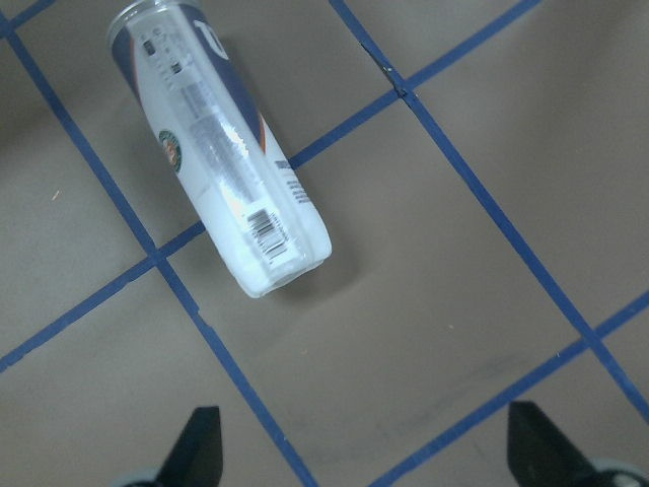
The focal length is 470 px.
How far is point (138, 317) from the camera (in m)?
0.38
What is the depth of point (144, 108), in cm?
32.6
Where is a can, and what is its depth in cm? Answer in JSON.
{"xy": [262, 222], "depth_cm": 30.5}
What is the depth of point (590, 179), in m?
0.37
